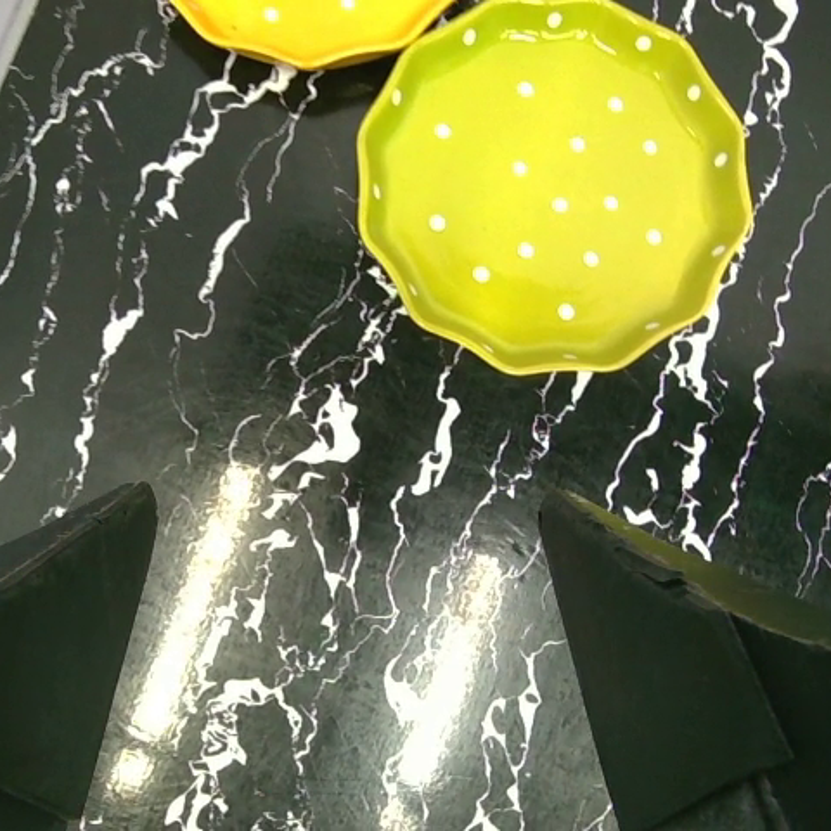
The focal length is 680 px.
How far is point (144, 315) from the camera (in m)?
0.353
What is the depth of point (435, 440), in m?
0.347
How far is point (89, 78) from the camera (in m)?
0.363
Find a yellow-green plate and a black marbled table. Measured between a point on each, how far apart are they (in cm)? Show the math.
Yellow-green plate: pixel (554, 182), depth ≈ 34.6 cm
Black marbled table: pixel (232, 435), depth ≈ 34.8 cm
Difference across the image ≈ 21.1 cm
Depth difference = 34.8 - 34.6 = 0.2 cm
Total distance = √(difference across the image² + depth difference²) = √(21.1² + 0.2²) = 21.1 cm
